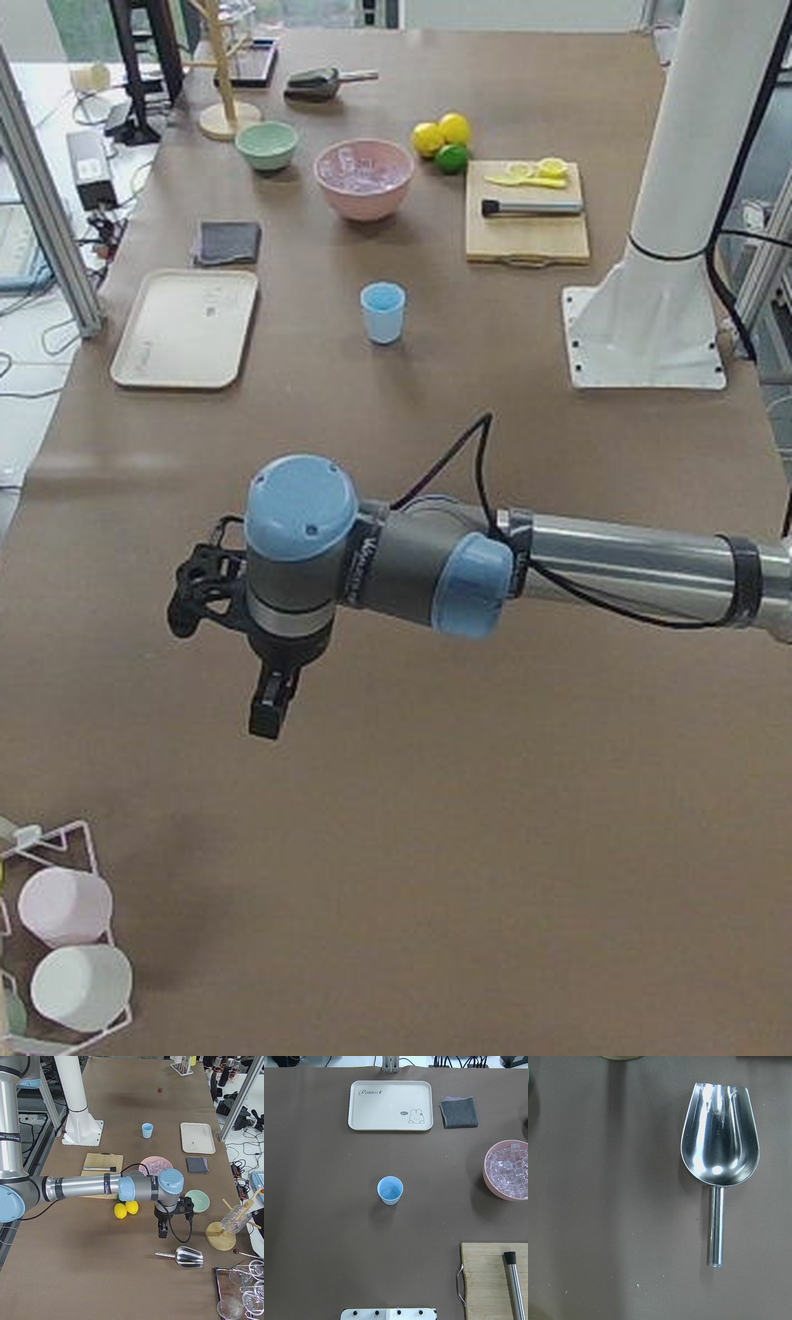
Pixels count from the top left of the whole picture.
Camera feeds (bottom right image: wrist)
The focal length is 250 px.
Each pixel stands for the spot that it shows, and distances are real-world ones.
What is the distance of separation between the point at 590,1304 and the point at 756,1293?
0.226 m

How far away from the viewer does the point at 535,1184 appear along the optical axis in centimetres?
33.9

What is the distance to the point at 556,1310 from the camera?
33.9 cm

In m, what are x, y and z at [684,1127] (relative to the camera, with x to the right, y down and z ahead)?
(0.031, -0.074, 0.315)

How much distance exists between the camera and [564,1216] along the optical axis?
34.1 cm

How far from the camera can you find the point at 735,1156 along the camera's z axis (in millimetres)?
322

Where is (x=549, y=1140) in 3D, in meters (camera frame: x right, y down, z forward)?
(-0.149, -0.064, 0.340)

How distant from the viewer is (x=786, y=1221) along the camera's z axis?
0.355 metres

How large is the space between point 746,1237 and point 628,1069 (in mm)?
280

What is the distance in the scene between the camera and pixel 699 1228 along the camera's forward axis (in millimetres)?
349

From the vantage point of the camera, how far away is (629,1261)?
1.130 ft

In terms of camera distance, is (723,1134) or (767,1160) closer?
(723,1134)

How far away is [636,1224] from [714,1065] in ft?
0.796

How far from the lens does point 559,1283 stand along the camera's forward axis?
340 mm

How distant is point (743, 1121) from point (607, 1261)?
25.6 centimetres

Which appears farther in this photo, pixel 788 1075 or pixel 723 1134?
pixel 788 1075
